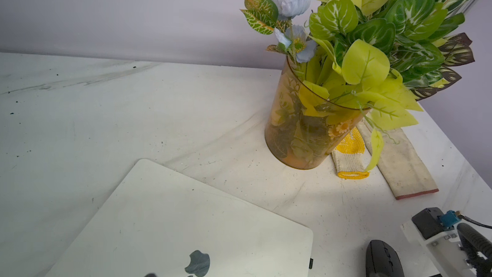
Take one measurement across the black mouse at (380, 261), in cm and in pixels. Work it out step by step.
Real span ≈ 5.6 cm
Edge pixels: (365, 261), (400, 263)
Span in the image = √((400 - 365)² + (263 - 261)²) = 35 px
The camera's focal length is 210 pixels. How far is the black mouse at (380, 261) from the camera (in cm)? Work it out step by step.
Distance = focal length × real span / span in the image = 210 × 5.6 / 35 = 33.6 cm
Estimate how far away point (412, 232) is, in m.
0.278
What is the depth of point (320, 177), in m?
0.431
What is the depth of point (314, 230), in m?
0.366
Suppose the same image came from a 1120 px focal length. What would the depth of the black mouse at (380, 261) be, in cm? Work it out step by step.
Distance = focal length × real span / span in the image = 1120 × 5.6 / 35 = 179.2 cm
